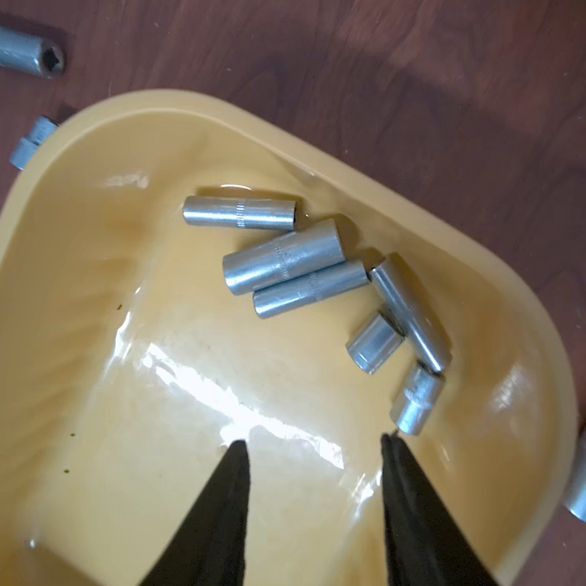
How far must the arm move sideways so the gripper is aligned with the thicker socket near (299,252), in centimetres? Just about 1.1 centimetres left.
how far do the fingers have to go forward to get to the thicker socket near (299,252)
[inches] Something like 2.7 inches.
